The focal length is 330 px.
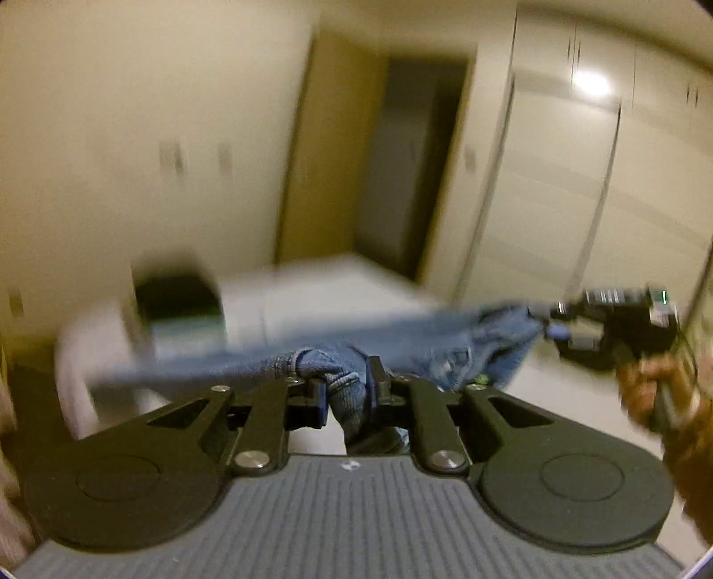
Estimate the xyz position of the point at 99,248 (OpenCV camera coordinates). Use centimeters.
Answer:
(-137.5, -21.6, 140.3)

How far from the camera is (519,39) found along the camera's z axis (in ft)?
5.294

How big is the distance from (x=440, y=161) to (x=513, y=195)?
2.562ft

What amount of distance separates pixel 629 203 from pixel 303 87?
7.114 ft

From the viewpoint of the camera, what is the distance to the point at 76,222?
124.5 cm

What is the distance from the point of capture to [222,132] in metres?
1.635

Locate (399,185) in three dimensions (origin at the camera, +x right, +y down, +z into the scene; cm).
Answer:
(39.3, -88.9, 277.6)

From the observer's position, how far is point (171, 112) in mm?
1371

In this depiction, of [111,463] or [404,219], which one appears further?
[404,219]

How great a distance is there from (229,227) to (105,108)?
108.5 centimetres

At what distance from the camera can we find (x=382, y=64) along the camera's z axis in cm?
205.1

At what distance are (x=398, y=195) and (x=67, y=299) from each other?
2.622m

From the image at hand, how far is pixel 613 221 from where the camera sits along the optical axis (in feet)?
5.098

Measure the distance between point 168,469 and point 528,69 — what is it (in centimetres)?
252.1

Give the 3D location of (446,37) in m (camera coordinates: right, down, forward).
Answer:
(0.682, -1.866, 1.888)

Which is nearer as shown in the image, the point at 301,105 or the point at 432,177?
the point at 301,105

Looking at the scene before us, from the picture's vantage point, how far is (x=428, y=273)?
240.5cm

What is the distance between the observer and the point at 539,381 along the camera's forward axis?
107.3 centimetres

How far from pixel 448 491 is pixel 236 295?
125.3cm

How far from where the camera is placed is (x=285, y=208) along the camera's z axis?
2117mm

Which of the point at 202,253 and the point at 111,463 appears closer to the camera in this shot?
the point at 111,463

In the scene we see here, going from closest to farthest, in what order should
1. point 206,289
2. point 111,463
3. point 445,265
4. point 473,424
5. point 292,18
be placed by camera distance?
1. point 111,463
2. point 473,424
3. point 206,289
4. point 292,18
5. point 445,265

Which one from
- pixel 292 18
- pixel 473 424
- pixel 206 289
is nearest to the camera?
pixel 473 424
